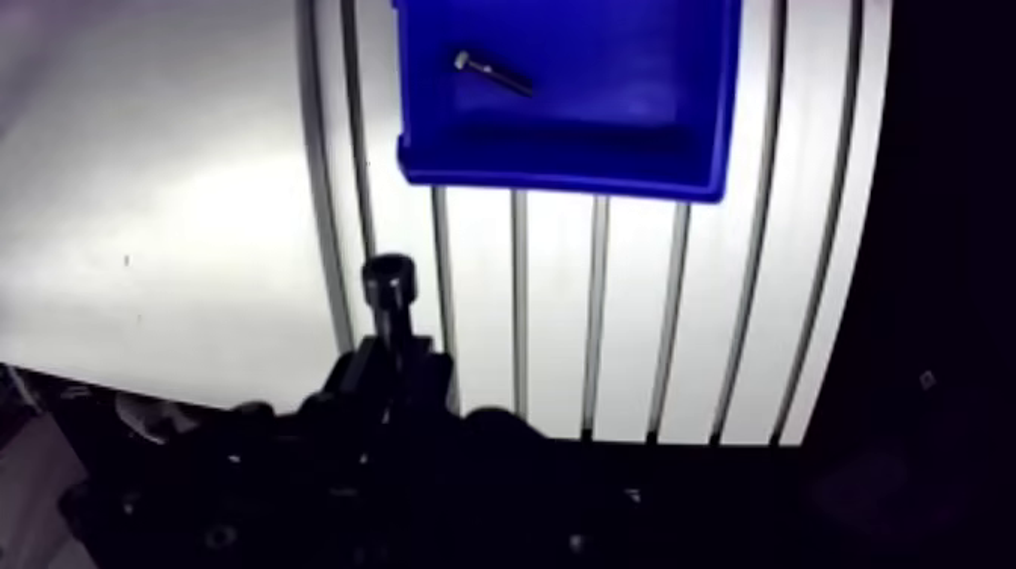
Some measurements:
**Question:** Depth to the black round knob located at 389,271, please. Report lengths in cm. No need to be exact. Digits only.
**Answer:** 16

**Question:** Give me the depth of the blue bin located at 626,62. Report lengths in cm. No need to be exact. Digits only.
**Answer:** 30

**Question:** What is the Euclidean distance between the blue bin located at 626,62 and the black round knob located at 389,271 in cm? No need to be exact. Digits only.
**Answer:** 21

